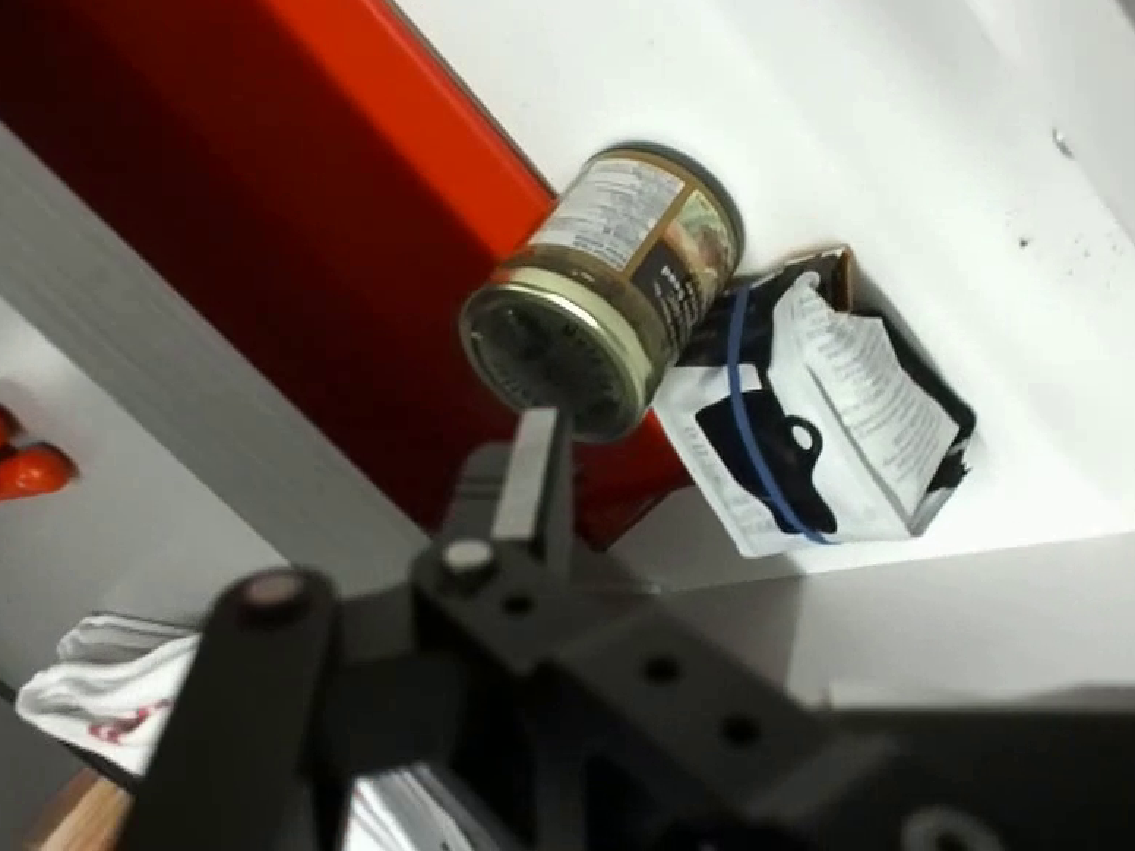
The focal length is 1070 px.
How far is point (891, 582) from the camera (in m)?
0.51
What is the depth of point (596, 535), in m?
0.60
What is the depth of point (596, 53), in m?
0.39
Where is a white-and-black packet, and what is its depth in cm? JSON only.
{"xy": [821, 427], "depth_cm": 37.7}
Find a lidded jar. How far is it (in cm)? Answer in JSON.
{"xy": [625, 252], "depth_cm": 36.2}
